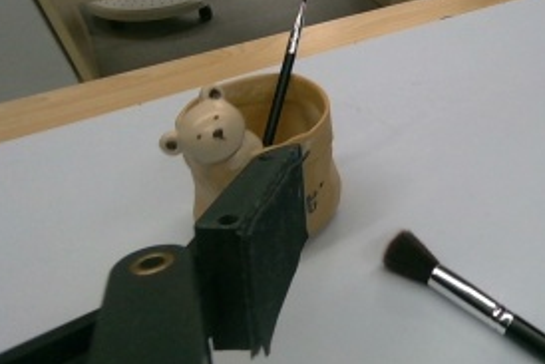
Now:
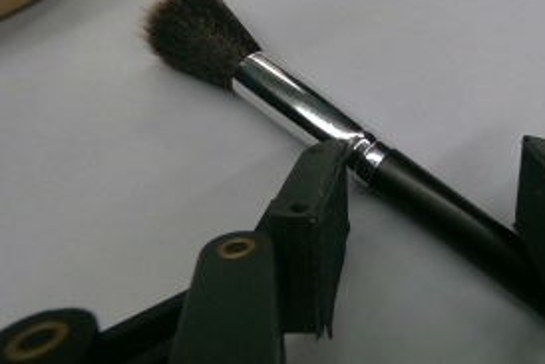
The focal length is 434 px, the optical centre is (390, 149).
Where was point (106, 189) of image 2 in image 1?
[367, 336]
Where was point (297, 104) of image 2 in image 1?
[463, 292]
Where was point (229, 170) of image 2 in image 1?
[428, 327]
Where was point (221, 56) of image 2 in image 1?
[422, 266]
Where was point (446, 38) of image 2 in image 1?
[529, 256]
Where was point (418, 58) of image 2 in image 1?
[516, 267]
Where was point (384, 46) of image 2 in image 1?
[497, 260]
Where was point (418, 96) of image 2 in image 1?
[519, 288]
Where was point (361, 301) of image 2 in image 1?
out of view
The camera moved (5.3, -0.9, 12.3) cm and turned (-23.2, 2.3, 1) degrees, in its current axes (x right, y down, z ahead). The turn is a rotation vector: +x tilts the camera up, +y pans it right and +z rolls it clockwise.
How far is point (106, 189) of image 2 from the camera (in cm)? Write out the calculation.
Match in image 1: (367, 336)
Lens distortion: small
With the camera's turn undone = (367, 336) rotated by (23.2, -2.3, -1) degrees = (353, 151)
Disparity in x = 353 - 106 = 247 px
Pixels from centre = 353 - 390 = -37 px
Depth = (focal length * move right - pixels from centre * move ahead) / disparity = (434 * 5.3 - (-37) * 12.3) / 247 = (2300.2 - (-455.1)) / 247 = 2755.3 / 247 = 11.2 cm
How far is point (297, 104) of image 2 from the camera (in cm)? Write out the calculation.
Match in image 1: (463, 292)
Lens distortion: small
With the camera's turn undone = (463, 292) rotated by (23.2, -2.3, -1) degrees = (443, 110)
Disparity in x = 443 - 297 = 146 px
Pixels from centre = 443 - 390 = 53 px
Depth = (focal length * move right - pixels from centre * move ahead) / disparity = (434 * 5.3 - 53 * 12.3) / 146 = (2300.2 - 651.9) / 146 = 1648.3 / 146 = 11.3 cm
